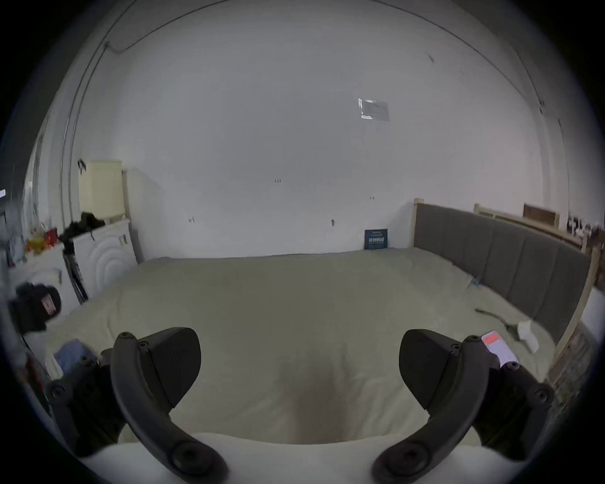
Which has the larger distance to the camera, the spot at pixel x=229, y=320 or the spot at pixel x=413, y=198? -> spot at pixel x=413, y=198
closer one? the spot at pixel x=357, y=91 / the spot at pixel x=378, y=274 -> spot at pixel x=378, y=274
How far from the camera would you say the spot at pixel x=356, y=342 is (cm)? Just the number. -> 41.4
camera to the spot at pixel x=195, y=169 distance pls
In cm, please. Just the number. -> 101.5
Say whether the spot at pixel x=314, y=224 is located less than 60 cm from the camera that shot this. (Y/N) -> N
